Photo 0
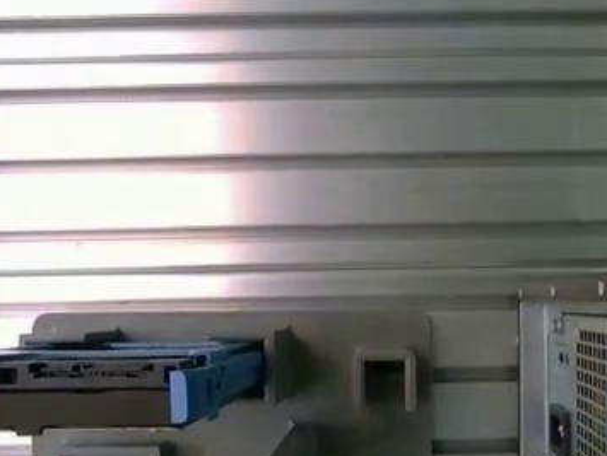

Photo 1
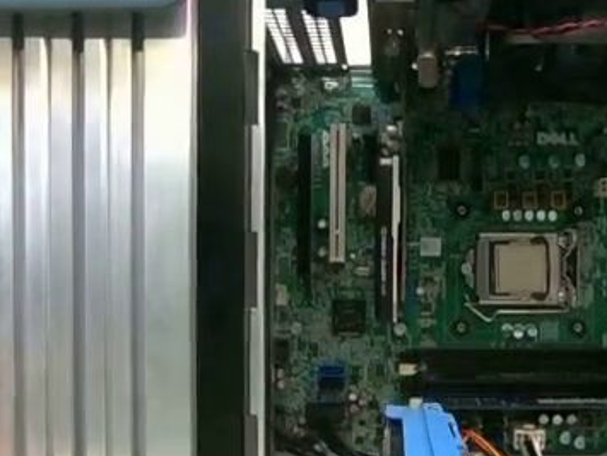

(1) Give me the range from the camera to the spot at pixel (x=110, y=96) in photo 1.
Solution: Relative to the camera, the spot at pixel (x=110, y=96) in photo 1 sits at a depth of 18.8 inches.
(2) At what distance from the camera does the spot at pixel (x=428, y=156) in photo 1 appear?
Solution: The camera is separated from the spot at pixel (x=428, y=156) in photo 1 by 17.0 inches.
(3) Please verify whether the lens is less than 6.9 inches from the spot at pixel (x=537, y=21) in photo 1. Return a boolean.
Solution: false
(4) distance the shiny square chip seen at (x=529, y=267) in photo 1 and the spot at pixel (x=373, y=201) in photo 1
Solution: The actual distance between the shiny square chip seen at (x=529, y=267) in photo 1 and the spot at pixel (x=373, y=201) in photo 1 is close to 4.2 inches.
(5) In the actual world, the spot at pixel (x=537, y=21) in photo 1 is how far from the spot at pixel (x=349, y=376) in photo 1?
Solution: The spot at pixel (x=537, y=21) in photo 1 and the spot at pixel (x=349, y=376) in photo 1 sit about 9.3 inches from each other.
